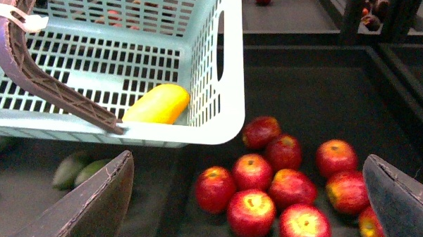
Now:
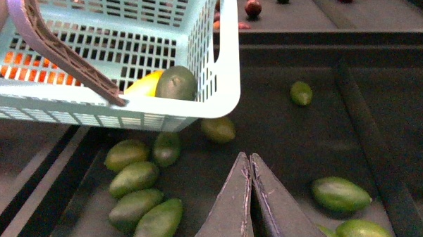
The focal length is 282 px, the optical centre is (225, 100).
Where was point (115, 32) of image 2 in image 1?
[117, 43]
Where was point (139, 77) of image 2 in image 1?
[141, 90]
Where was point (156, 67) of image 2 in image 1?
[159, 79]
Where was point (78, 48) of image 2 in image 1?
[79, 60]
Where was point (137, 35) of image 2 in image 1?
[140, 46]
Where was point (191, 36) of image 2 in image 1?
[194, 48]
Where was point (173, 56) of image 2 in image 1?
[176, 67]
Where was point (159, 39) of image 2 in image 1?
[162, 49]
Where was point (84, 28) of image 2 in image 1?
[85, 40]
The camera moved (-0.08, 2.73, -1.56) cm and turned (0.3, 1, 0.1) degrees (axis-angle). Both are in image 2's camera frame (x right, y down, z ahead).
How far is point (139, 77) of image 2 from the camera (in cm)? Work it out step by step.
Same point in image 1: (141, 90)
Lens distortion: small
Without the rotation = (141, 90) rotated by (-0.3, -1, -0.1) degrees = (136, 92)
Disparity in y = 92 − 77 = 15 px
Pixels from centre = 92 − 100 = -8 px
Depth = (focal length × move down − pixels from centre × move ahead) ÷ disparity = (282 × 2.73 − (-8) × (-1.56)) ÷ 15 = (769.86 − 12.48) ÷ 15 = 757.38 ÷ 15 = 50.5 cm
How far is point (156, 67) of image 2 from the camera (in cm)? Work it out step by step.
Same point in image 1: (159, 79)
Lens distortion: small
Without the rotation = (159, 79) rotated by (-0.3, -1, -0.1) degrees = (154, 81)
Disparity in y = 81 − 67 = 14 px
Pixels from centre = 81 − 100 = -19 px
Depth = (focal length × move down − pixels from centre × move ahead) ÷ disparity = (282 × 2.73 − (-19) × (-1.56)) ÷ 14 = (769.86 − 29.64) ÷ 14 = 740.22 ÷ 14 = 52.9 cm
